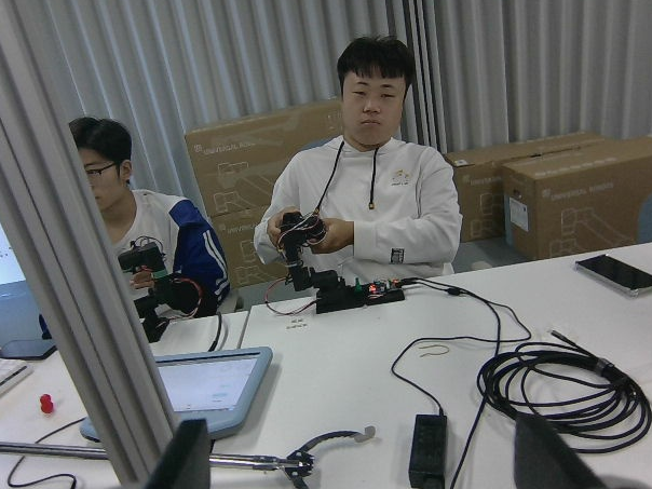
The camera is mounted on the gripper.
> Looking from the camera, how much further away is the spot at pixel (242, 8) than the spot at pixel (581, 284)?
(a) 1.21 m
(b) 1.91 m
(b)
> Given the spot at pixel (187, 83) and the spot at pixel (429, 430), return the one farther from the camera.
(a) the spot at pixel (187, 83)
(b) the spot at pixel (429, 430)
(a)
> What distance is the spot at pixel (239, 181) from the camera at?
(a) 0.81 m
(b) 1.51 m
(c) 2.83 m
(c)
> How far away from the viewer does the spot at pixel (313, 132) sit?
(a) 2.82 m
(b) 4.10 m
(a)
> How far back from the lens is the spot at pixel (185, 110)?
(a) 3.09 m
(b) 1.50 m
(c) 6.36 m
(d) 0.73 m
(a)
